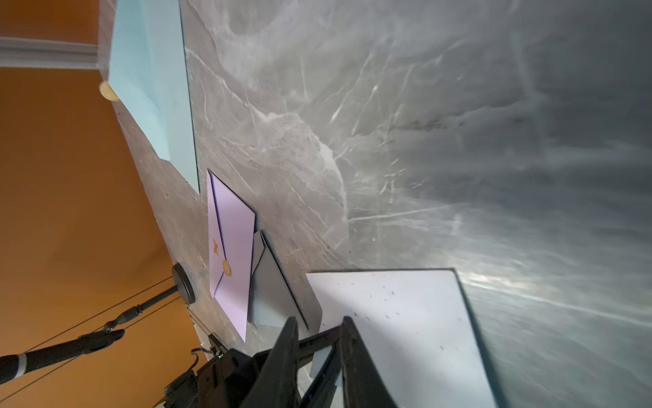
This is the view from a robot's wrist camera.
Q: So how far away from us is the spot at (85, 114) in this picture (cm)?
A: 60.7 centimetres
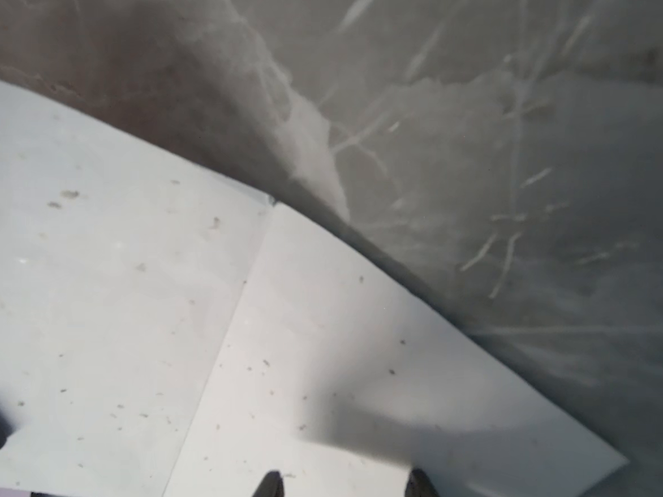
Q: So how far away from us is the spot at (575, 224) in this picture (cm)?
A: 6.6 centimetres
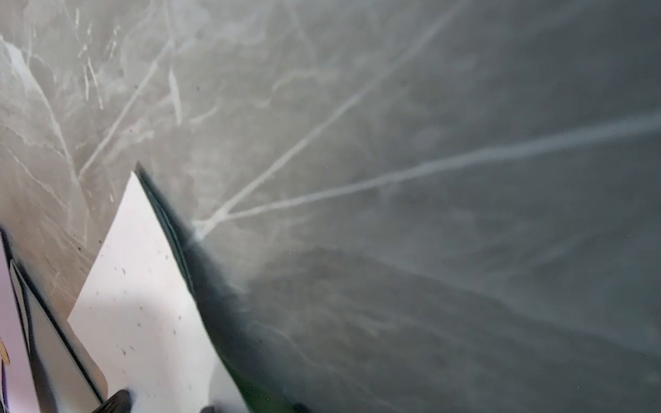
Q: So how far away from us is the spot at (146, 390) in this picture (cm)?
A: 13.5 centimetres
